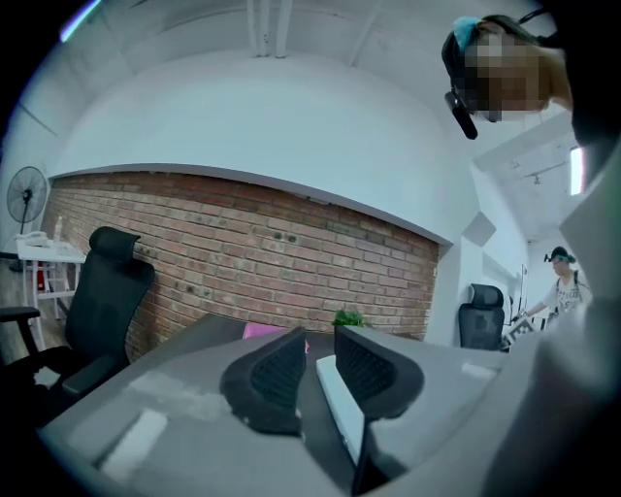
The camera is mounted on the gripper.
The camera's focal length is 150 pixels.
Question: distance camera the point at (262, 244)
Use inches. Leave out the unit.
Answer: 26.7

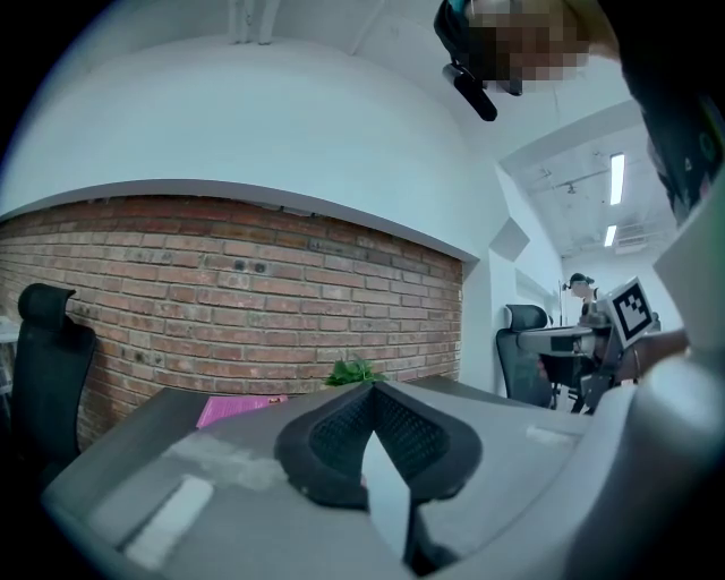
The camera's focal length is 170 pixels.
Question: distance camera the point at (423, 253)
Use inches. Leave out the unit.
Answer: 33.4

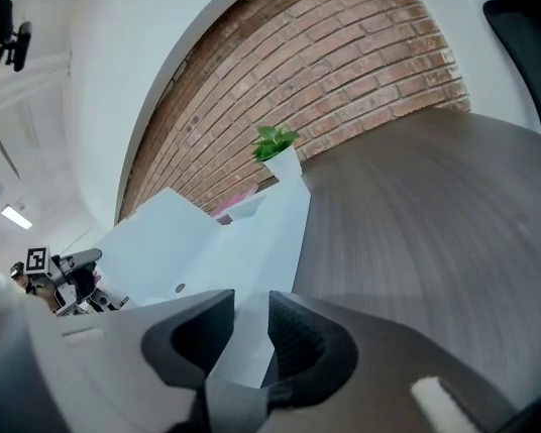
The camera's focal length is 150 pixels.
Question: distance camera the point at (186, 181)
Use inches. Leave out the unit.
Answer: 33.9

